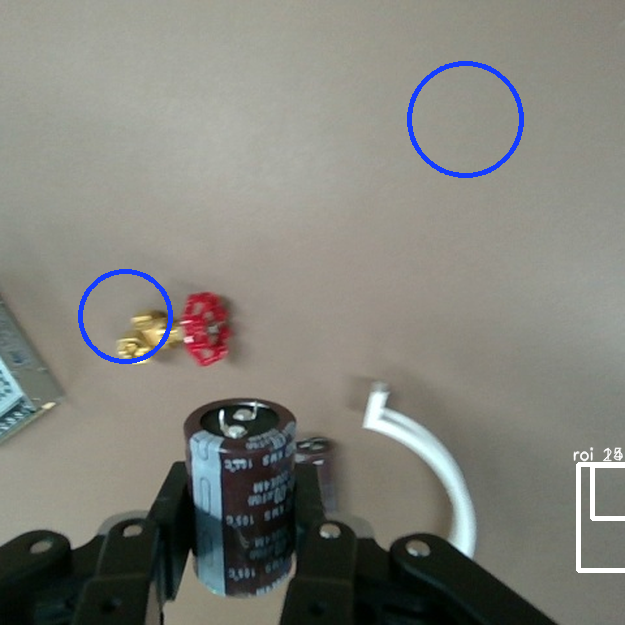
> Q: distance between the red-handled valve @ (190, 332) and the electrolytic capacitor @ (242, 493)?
8.3 in
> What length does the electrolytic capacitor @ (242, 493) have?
2.1 in
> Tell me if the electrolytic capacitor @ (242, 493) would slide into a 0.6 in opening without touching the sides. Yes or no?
No
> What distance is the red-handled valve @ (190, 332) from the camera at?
13.0 in
